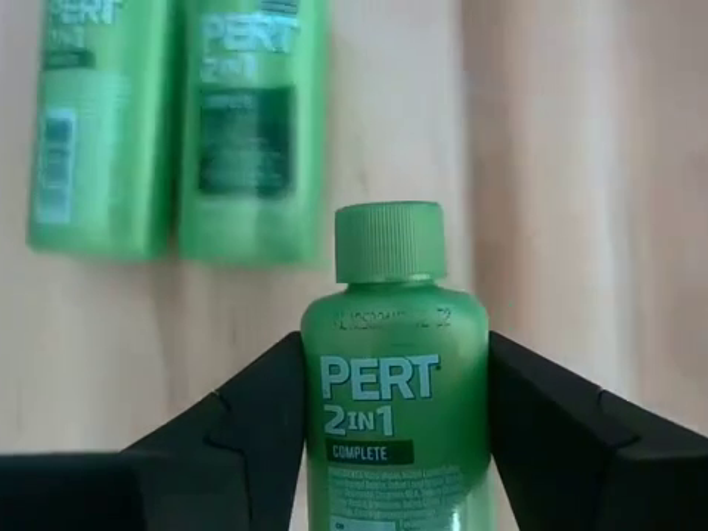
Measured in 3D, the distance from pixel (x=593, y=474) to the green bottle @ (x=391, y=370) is 0.03 metres.
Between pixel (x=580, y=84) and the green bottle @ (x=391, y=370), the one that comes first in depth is the green bottle @ (x=391, y=370).
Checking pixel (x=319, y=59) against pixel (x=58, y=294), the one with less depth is pixel (x=319, y=59).
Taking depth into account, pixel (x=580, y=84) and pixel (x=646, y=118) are 0.02 metres apart.
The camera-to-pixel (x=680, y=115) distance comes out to 0.13 metres.
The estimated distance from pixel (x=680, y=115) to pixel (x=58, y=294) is 0.19 metres.
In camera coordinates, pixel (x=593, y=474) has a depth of 0.06 metres.
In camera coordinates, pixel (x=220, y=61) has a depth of 0.11 metres.
